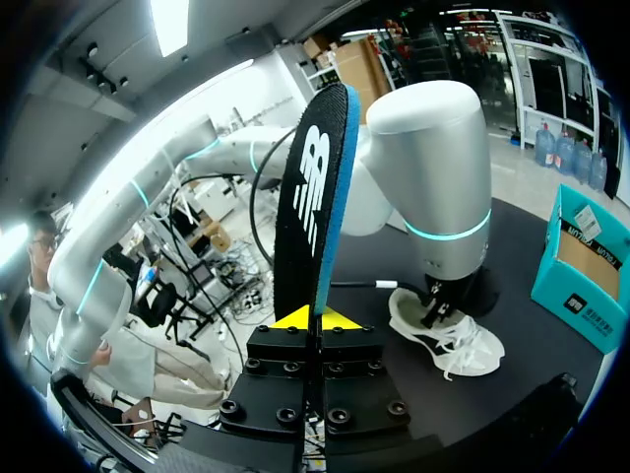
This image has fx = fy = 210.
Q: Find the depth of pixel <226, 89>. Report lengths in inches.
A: ~133.7 in
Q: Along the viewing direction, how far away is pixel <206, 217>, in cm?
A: ~381.3 cm
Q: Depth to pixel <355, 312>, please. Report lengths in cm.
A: ~50.0 cm
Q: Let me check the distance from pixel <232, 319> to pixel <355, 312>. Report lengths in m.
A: ~1.618 m
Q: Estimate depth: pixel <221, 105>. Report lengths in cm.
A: ~350.7 cm
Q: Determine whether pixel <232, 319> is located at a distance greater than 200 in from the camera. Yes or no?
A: No
